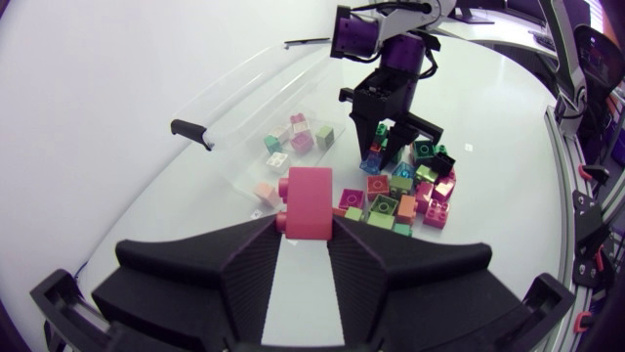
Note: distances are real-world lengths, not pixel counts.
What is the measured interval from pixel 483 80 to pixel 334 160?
0.518 m

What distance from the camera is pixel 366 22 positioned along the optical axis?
0.718 ft

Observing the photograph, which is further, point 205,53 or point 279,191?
point 205,53

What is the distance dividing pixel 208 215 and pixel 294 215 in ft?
1.131

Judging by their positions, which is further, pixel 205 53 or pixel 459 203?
pixel 205 53

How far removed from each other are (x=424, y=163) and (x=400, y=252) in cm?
30.3

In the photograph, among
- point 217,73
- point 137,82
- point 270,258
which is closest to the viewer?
point 270,258

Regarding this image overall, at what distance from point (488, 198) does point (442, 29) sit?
1.014m

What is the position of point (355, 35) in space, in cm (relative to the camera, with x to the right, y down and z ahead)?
(6.2, -14.5, 22.6)

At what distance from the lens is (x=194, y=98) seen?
0.331m

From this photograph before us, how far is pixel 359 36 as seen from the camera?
8.88 inches

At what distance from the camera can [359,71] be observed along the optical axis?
0.621m

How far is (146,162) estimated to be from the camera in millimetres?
507

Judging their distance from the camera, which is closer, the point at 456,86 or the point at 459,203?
the point at 459,203

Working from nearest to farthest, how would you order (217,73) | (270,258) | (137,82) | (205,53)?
(270,258), (137,82), (205,53), (217,73)

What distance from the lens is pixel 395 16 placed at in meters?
0.203

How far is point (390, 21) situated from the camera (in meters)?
0.208

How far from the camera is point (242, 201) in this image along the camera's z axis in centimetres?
38.2

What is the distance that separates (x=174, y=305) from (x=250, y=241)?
3.0 centimetres

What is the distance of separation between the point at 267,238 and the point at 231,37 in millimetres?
707

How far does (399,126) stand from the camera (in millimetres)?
272

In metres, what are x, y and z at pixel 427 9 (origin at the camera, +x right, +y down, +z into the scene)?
(0.145, -0.176, 0.185)

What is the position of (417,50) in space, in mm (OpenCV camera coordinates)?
(139, -132, 220)
